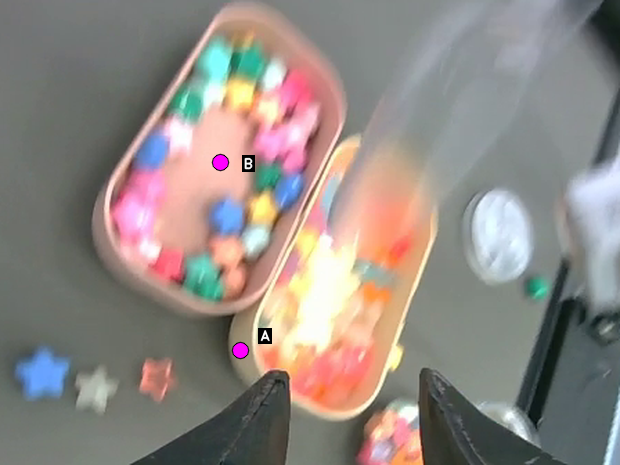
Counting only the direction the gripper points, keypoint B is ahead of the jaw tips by 8.5 in.
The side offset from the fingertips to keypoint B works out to 3.4 in to the left.
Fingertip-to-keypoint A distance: 7.4 in.
